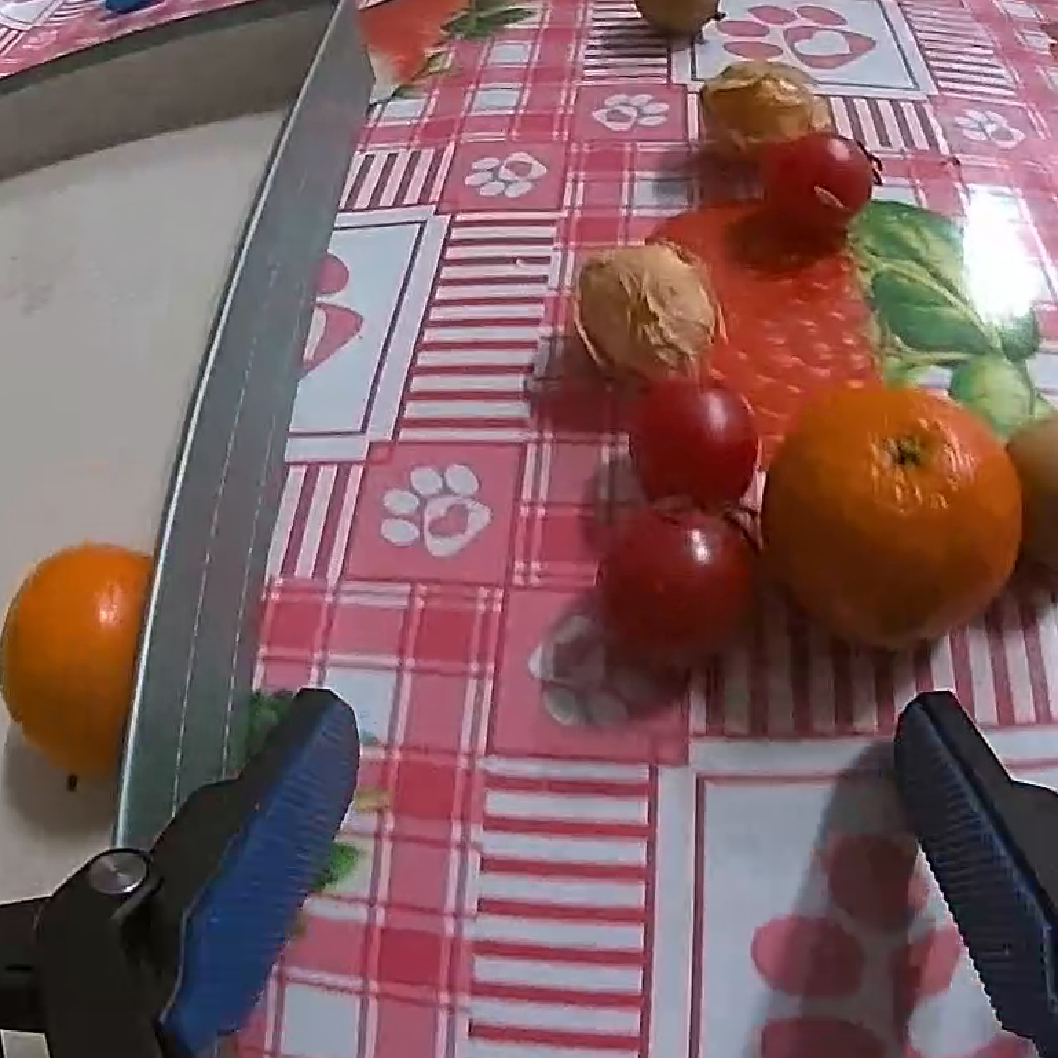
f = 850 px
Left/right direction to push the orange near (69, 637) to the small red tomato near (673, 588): right.
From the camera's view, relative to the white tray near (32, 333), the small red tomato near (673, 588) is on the right.
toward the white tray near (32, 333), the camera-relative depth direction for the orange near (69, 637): farther
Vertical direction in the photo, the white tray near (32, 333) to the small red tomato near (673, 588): down.
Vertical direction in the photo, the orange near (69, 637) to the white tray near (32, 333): up.
